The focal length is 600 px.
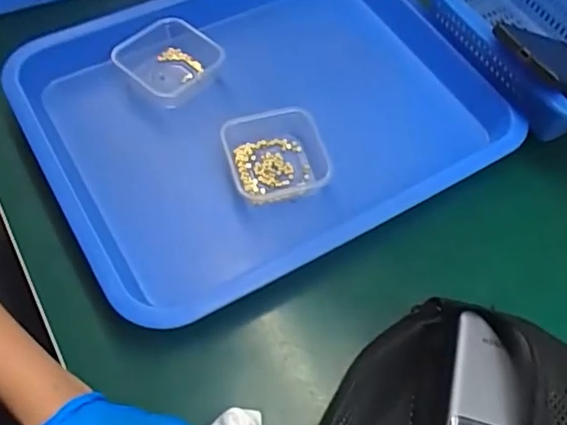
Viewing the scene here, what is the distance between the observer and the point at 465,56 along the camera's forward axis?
0.580 meters

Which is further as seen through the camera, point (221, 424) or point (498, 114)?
point (498, 114)

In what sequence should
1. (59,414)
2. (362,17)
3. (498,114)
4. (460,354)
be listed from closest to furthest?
(59,414) → (460,354) → (498,114) → (362,17)

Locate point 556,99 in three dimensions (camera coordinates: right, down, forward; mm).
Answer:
(220, -91, 482)

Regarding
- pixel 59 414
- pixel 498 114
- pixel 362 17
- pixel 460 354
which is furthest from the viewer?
pixel 362 17

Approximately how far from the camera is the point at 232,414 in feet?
1.287

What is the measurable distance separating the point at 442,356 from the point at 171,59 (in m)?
0.363

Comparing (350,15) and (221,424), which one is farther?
(350,15)

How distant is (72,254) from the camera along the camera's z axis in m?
0.452

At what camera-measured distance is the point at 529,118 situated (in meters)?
0.522

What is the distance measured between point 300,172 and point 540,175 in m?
0.248

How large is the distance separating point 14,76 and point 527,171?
0.483 m

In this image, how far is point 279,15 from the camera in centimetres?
63.0

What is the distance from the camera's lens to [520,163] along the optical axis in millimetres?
586

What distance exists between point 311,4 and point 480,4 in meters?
0.177

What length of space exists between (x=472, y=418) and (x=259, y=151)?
0.269m

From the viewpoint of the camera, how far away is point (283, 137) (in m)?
0.519

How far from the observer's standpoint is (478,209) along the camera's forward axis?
2.012ft

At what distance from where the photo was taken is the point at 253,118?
0.500m

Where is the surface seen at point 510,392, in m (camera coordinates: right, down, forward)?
(0.143, 0.113, 0.376)

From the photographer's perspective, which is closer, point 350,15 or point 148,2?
point 148,2

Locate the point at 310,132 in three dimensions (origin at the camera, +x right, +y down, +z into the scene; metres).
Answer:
(0.024, -0.069, 0.514)

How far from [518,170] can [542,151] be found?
0.028m
